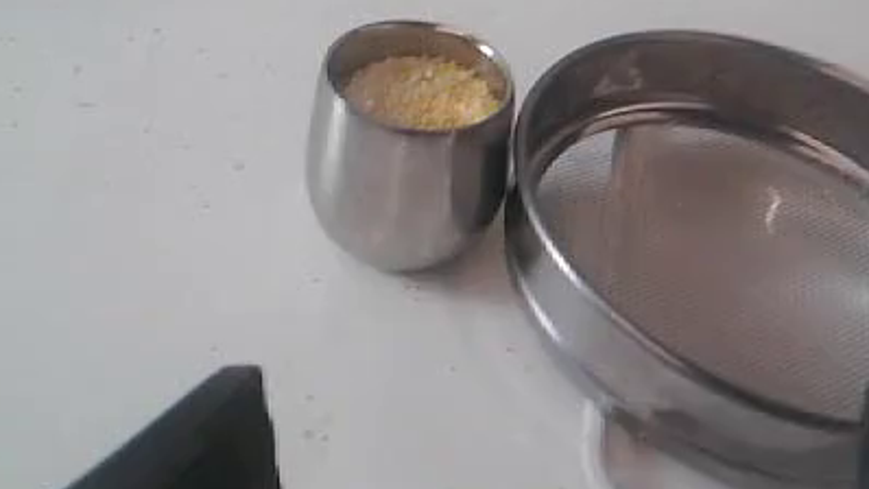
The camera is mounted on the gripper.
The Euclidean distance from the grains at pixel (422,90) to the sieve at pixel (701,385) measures 15.4 centimetres.
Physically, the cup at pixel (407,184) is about 9.9 centimetres in length.
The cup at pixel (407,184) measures 7.0 centimetres across.
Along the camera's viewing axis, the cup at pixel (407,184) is 37.2 centimetres out.
